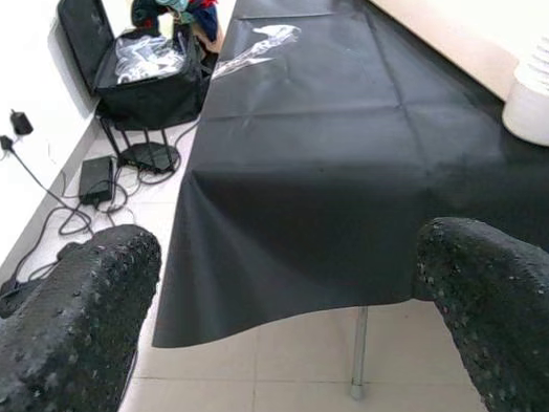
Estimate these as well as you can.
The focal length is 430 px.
> In this image, which is closer: the spot at pixel (365, 60) or the spot at pixel (470, 185)?
the spot at pixel (470, 185)
> 0.5 meters — is the spot at pixel (238, 123) closer than that to the camera? True or false?
true
> how far away is the spot at pixel (301, 215) from the camera in this shot
Report lengths in meters. A rough figure will do.
0.30 meters
> Depth-wise, which is further back, the spot at pixel (415, 105) or the spot at pixel (545, 127)?
the spot at pixel (415, 105)
> Say how far the spot at pixel (365, 60) is from the spot at pixel (238, 123). Report lengths in meters. A rough figure will do.
0.15 meters
> depth from camera for the spot at pixel (306, 103)
Report lengths in meters. A rough figure will do.
0.35 meters
> What is the true 3D distance from the spot at pixel (545, 127) to the spot at pixel (301, 215) (meters)? A rough figure will do.
0.16 meters
> I'm wondering how far the spot at pixel (470, 185) is from the spot at pixel (415, 105). Report lengths in meters. A rough figure will do.
0.09 meters
